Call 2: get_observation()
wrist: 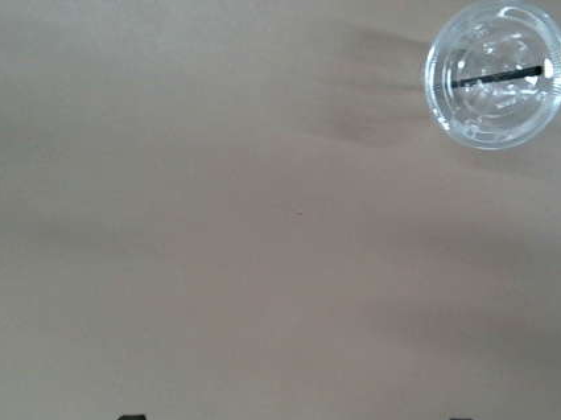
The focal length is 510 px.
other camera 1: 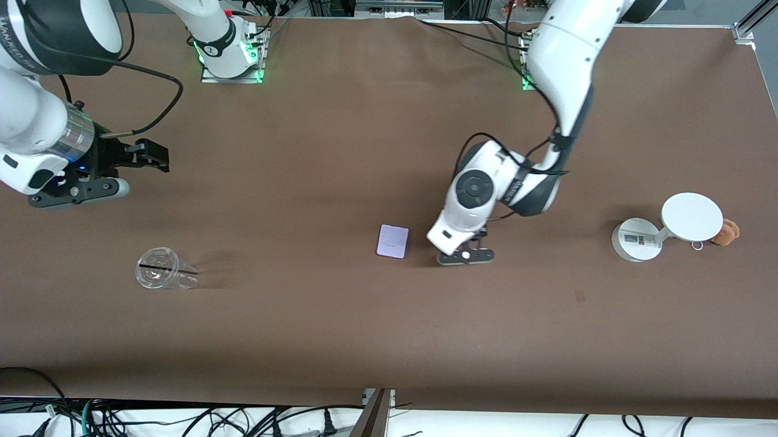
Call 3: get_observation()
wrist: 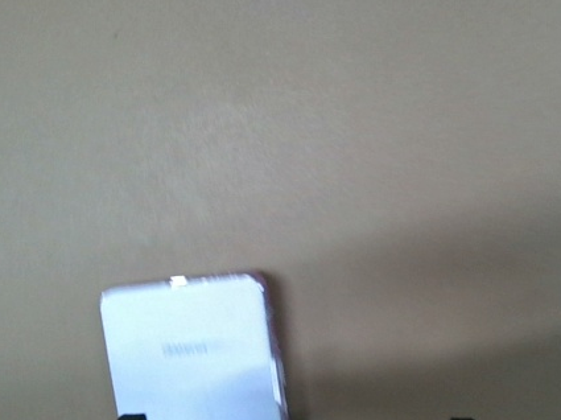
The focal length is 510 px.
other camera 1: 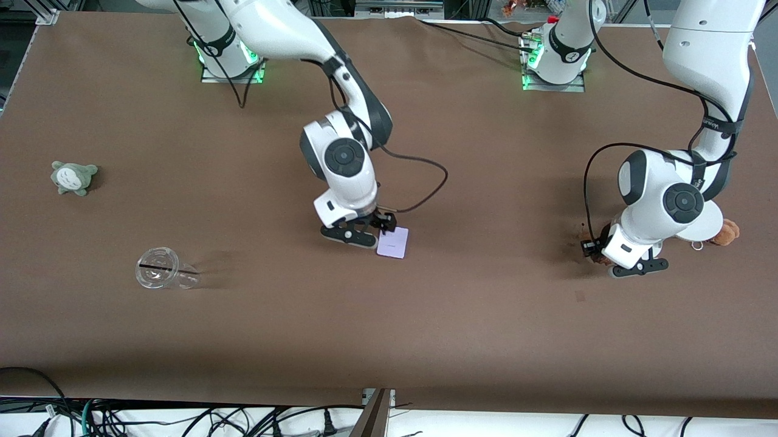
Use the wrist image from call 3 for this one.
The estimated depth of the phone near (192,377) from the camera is 22.4 centimeters.
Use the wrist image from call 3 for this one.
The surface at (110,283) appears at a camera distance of 24.8 centimeters.
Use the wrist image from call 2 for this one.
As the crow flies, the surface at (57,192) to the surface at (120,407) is 25.4 centimeters.
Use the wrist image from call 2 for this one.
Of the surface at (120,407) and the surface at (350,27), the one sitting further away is the surface at (120,407).
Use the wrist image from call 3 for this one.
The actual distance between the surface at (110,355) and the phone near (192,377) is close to 3.8 centimeters.
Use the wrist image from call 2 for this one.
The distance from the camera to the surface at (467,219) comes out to 50.2 centimeters.
